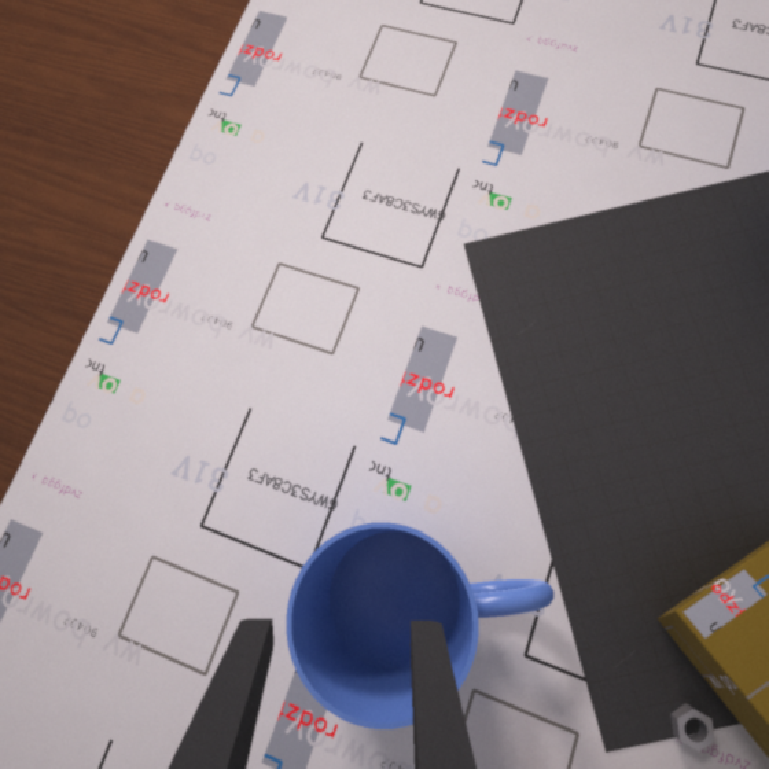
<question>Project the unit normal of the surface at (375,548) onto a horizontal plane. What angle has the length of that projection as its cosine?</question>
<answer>90 deg</answer>
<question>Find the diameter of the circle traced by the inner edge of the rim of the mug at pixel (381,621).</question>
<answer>7.4 cm</answer>
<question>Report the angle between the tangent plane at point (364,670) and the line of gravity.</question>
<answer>2 deg</answer>
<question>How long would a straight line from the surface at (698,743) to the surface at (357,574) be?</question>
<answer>18.1 cm</answer>
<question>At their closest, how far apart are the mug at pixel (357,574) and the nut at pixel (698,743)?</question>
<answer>9.0 cm</answer>
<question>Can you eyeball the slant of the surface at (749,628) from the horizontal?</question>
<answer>15 deg</answer>
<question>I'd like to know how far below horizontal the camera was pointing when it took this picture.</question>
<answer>75 deg</answer>
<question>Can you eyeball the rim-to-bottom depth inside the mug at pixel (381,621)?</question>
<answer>7.6 cm</answer>
